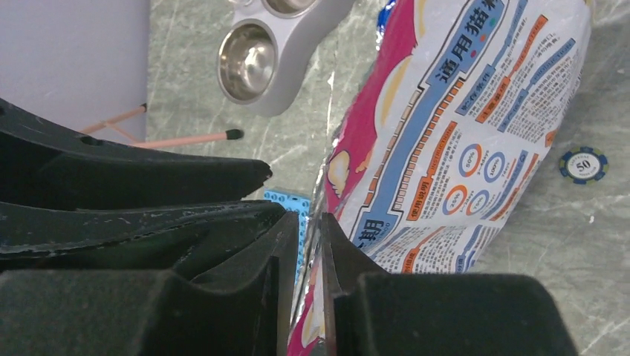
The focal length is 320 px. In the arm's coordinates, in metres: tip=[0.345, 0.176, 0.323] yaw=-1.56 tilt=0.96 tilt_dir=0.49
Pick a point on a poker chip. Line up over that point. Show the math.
Poker chip: pixel (582, 161)
Going straight down, the gripper lands at: (350, 206)
Offset right in the image: about 0.132 m
Offset up in the image: about 0.025 m
Image right, in the arm's axes = (cos(yaw), sin(yaw)) = (cos(-1.56), sin(-1.56)) = (0.011, -1.000)
Image up, in the arm's axes = (-sin(yaw), cos(yaw)) = (1.000, 0.011)
Move = offset right * image right + offset up * image up = 0.132 * (0.011, -1.000) + 0.025 * (1.000, 0.011) = (0.026, -0.132) m
Target = tip + move = (0.345, 0.176) + (0.026, -0.132) = (0.371, 0.044) m
Length of the move = sqrt(0.026^2 + (-0.132)^2) = 0.135 m
Lined up before the move (within 0.02 m)? 0.135 >= 0.02, so no
